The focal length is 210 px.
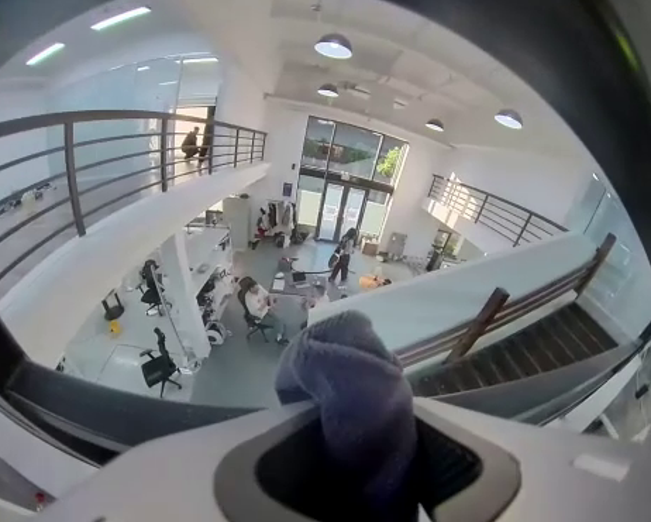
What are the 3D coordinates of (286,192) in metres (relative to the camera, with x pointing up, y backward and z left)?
(1.798, -5.682, 1.031)

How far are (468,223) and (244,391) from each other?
4990 mm

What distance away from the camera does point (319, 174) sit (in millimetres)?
5691

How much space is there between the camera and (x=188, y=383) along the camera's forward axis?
2399 mm

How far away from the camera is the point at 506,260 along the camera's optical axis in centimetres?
143.2

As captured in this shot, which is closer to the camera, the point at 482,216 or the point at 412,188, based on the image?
the point at 482,216

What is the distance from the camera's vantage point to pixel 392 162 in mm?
5597

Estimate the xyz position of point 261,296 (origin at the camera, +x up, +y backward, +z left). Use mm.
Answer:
(-477, -2924, 893)

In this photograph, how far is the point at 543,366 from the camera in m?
1.305

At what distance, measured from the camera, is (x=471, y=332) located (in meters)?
1.720

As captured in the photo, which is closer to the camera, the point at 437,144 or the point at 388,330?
the point at 388,330

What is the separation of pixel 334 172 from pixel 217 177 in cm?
358.1

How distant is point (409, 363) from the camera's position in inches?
75.35

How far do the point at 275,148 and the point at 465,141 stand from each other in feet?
14.802

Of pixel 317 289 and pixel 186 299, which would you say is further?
pixel 317 289

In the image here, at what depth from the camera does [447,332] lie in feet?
5.746

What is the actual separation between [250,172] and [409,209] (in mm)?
4387
